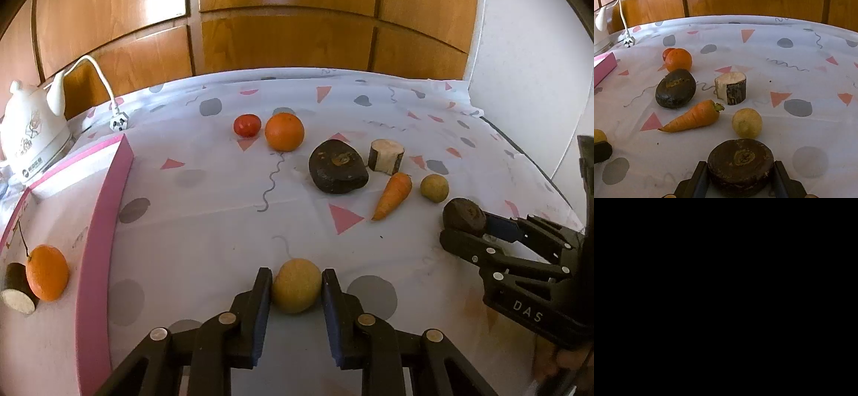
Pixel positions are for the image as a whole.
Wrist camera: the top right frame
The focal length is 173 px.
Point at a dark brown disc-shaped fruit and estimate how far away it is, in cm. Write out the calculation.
Location: (740, 171)
Endpoints: (709, 171), (773, 164)
Size in pixels = sqrt((773 - 709)**2 + (171 - 164)**2) = 64 px
True size ~ 3.9 cm
Distance = focal length * true size / size in pixels = 173 * 3.9 / 64 = 10.5 cm
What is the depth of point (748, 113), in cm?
13.8
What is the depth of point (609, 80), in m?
0.234
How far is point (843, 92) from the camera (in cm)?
19.1
